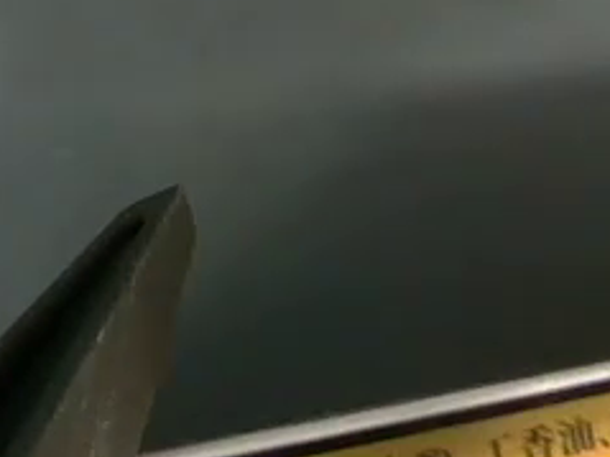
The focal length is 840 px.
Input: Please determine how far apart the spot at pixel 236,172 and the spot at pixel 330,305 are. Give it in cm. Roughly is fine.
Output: 3 cm
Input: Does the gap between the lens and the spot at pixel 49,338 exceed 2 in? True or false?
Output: True
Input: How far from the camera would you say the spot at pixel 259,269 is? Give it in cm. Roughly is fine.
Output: 18 cm
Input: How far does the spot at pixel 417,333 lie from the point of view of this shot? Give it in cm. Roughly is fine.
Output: 17 cm
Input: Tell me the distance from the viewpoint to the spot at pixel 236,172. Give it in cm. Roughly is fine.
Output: 18 cm
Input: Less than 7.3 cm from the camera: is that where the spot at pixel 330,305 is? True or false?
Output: False
